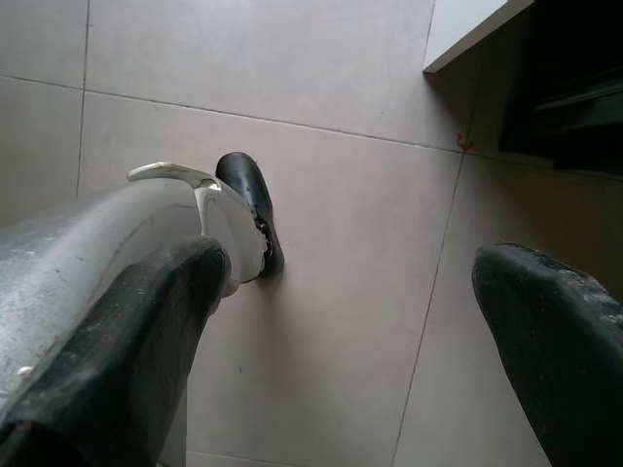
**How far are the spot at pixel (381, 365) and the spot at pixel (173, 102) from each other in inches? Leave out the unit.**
21.4

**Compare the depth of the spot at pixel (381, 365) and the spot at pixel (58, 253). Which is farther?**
spot at pixel (381, 365)

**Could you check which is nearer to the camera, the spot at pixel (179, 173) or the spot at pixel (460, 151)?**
spot at pixel (179, 173)

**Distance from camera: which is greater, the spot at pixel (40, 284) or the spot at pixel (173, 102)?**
spot at pixel (173, 102)

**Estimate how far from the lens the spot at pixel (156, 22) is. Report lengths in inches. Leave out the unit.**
22.7

